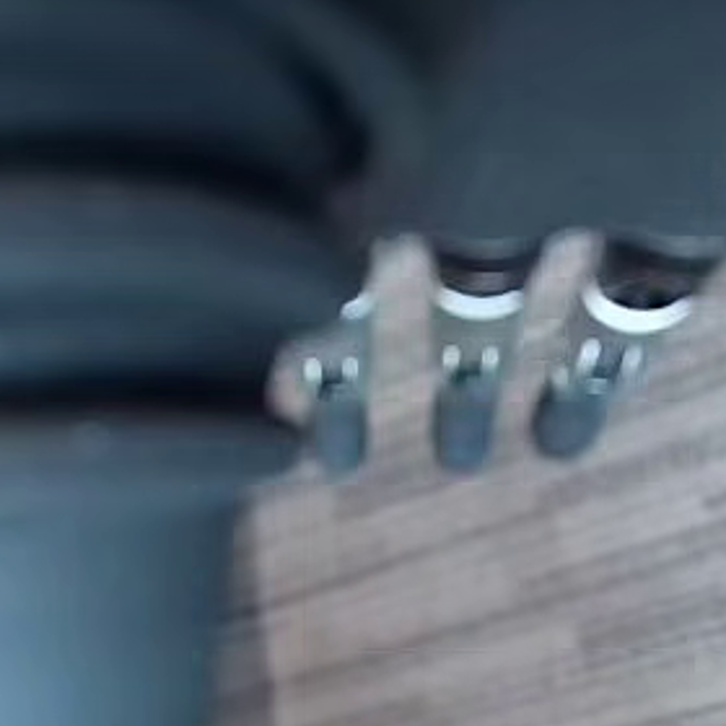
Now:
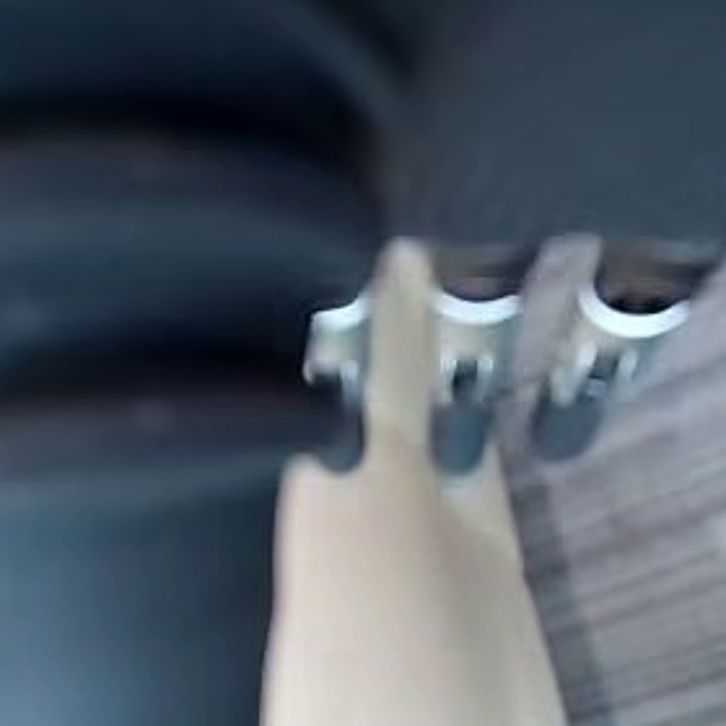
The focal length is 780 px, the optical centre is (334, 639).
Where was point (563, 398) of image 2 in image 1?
on the gripper
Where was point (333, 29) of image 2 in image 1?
on the gripper
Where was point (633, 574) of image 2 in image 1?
out of view
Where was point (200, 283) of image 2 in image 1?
on the gripper
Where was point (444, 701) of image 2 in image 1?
out of view
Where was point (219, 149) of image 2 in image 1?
on the gripper
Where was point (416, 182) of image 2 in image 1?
on the gripper
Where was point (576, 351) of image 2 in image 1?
on the gripper
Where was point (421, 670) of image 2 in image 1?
out of view
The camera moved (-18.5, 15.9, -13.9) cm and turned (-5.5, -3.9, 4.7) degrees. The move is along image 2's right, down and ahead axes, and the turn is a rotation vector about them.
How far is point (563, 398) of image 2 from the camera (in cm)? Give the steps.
In image 1: it moves with the camera, so can't triangulate
Estimated depth ≈ 15.1 cm
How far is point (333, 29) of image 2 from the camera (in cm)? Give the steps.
In image 1: it moves with the camera, so can't triangulate
Estimated depth ≈ 4.0 cm
